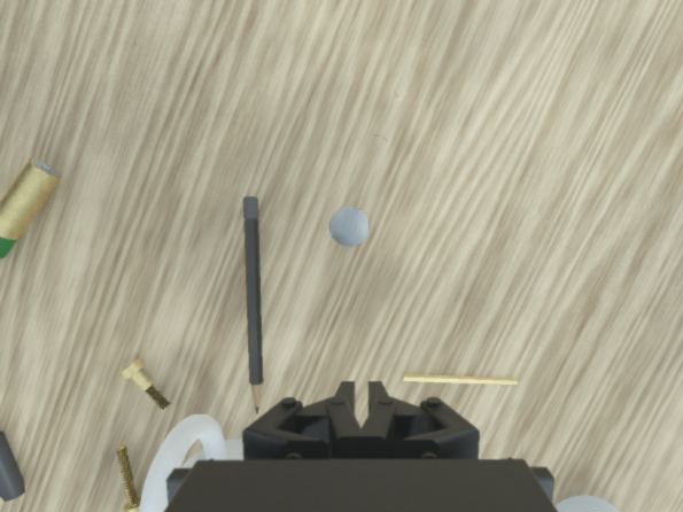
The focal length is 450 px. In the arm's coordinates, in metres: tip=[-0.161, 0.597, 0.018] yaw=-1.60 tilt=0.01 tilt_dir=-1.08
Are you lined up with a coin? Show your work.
Coin: pixel (349, 226)
Spot straight below the gripper: (359, 349)
Offset right in the image ≈ -0.006 m
Offset up in the image ≈ 0.064 m
Image right, in the arm's axes = (cos(yaw), sin(yaw)) = (cos(-1.60), sin(-1.60)) = (-0.029, -1.000)
Image up, in the arm's axes = (-sin(yaw), cos(yaw)) = (1.000, -0.029)
Move = offset right · image right + offset up · image up = -0.006 · (-0.029, -1.000) + 0.064 · (1.000, -0.029) = (0.064, 0.004) m
Goal = tip + move = (-0.161, 0.597) + (0.064, 0.004) = (-0.097, 0.601) m
Distance to move = √(0.064² + 0.004²) = 0.064 m
Lined up (within 0.02 m)? 0.064 ≥ 0.02, so no
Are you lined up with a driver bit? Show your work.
Driver bit: pixel (459, 379)
Spot straight below the gripper: (359, 349)
Offset right in the image ≈ 0.053 m
Offset up in the image ≈ -0.016 m
Image right, in the arm's axes = (cos(yaw), sin(yaw)) = (cos(-1.60), sin(-1.60)) = (-0.029, -1.000)
Image up, in the arm's axes = (-sin(yaw), cos(yaw)) = (1.000, -0.029)
Move = offset right · image right + offset up · image up = 0.053 · (-0.029, -1.000) + (-0.016) · (1.000, -0.029) = (-0.018, -0.053) m
Goal = tip + move = (-0.161, 0.597) + (-0.018, -0.053) = (-0.179, 0.544) m
Distance to move = √((-0.018)² + (-0.053)²) = 0.056 m
Lined up (within 0.02 m)? 0.056 ≥ 0.02, so no
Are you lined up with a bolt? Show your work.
Bolt: pixel (144, 382)
Spot straight below the gripper: (359, 349)
Offset right in the image ≈ -0.110 m
Offset up in the image ≈ -0.015 m
Image right, in the arm's axes = (cos(yaw), sin(yaw)) = (cos(-1.60), sin(-1.60)) = (-0.029, -1.000)
Image up, in the arm's axes = (-sin(yaw), cos(yaw)) = (1.000, -0.029)
Move = offset right · image right + offset up · image up = -0.110 · (-0.029, -1.000) + (-0.015) · (1.000, -0.029) = (-0.012, 0.110) m
Goal = tip + move = (-0.161, 0.597) + (-0.012, 0.110) = (-0.173, 0.707) m
Distance to move = √((-0.012)² + 0.110²) = 0.111 m
Lined up (within 0.02 m)? 0.111 ≥ 0.02, so no
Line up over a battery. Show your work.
Battery: pixel (24, 201)
Spot straight below the gripper: (359, 349)
Offset right in the image ≈ -0.155 m
Offset up in the image ≈ 0.075 m
Image right, in the arm's axes = (cos(yaw), sin(yaw)) = (cos(-1.60), sin(-1.60)) = (-0.029, -1.000)
Image up, in the arm's axes = (-sin(yaw), cos(yaw)) = (1.000, -0.029)
Move = offset right · image right + offset up · image up = -0.155 · (-0.029, -1.000) + 0.075 · (1.000, -0.029) = (0.079, 0.153) m
Goal = tip + move = (-0.161, 0.597) + (0.079, 0.153) = (-0.082, 0.750) m
Distance to move = √(0.079² + 0.153²) = 0.172 m
Already lined up (within 0.02 m)? 0.172 ≥ 0.02, so no
